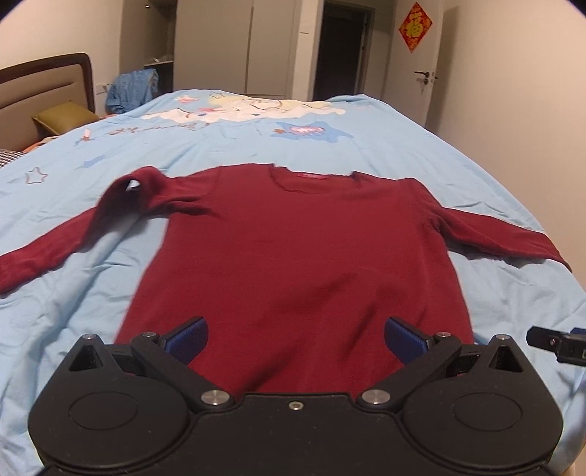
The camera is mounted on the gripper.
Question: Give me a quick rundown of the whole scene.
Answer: A dark red long-sleeved garment is spread out on a bed with a light blue patterned cover, with black gripper parts with blue pieces in the foreground. A brown headboard and a yellowish-green pillow are on the left. Behind the bed there are pale cabinet-like panels, a dark doorway and an open door with a red diamond-shaped decoration.

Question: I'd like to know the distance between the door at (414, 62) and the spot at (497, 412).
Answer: 2838 millimetres

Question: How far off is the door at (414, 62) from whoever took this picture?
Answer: 1954 millimetres

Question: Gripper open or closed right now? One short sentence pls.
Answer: The gripper is open.

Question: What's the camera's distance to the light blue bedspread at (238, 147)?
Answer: 692 millimetres

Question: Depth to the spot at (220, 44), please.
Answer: 2204 millimetres

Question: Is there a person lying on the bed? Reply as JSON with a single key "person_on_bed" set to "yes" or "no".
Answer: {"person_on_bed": "no"}

